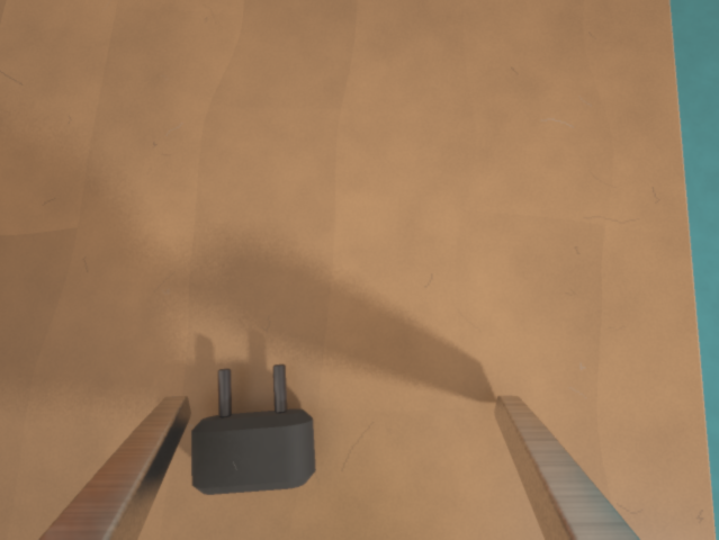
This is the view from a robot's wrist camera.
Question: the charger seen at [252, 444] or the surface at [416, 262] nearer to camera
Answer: It looks like the charger seen at [252, 444] is nearer.

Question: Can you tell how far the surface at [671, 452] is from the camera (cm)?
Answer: Somewhere near 13.8 cm.

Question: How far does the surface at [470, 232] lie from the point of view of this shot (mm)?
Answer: Looks like 154 mm.

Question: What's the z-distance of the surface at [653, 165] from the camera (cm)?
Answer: About 15.6 cm from the camera.

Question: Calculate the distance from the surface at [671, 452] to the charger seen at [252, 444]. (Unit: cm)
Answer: Roughly 14.1 cm.

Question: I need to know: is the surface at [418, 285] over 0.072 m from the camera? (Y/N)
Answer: Y

